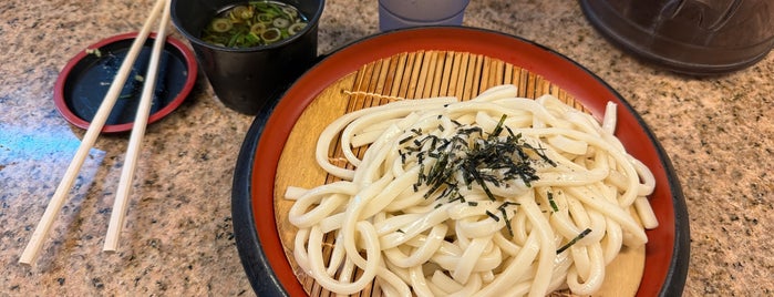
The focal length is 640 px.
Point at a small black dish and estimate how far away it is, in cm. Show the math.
Position in the image: (105, 68)
Opposite edges: (54, 95), (196, 68)
Apparent span = sqrt((196 - 54)^2 + (95 - 68)^2) = 145 px
Actual span ≈ 9.5 cm
Depth = focal length * actual span / apparent span = 640 * 9.5 / 145 = 41.9 cm
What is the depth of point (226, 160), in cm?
40.1
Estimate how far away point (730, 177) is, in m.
0.40
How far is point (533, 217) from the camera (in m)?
0.32
